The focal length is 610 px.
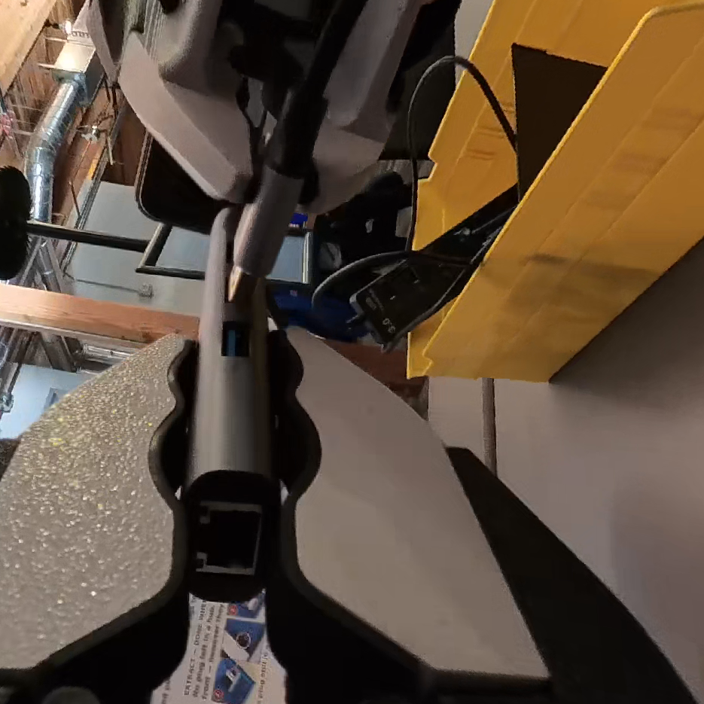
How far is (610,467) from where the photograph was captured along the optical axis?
395mm

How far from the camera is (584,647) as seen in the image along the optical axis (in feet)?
0.233

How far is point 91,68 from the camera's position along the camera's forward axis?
15.038 ft

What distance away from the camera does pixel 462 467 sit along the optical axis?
94mm

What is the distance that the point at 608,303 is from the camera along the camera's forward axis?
40.4cm

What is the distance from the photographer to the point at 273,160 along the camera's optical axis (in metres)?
0.108

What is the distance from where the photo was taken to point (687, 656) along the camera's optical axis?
1.005 ft

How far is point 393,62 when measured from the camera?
13.3 cm

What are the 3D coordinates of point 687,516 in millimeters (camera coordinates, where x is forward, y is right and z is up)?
(327, 154, -81)

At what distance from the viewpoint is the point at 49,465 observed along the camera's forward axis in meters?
0.081
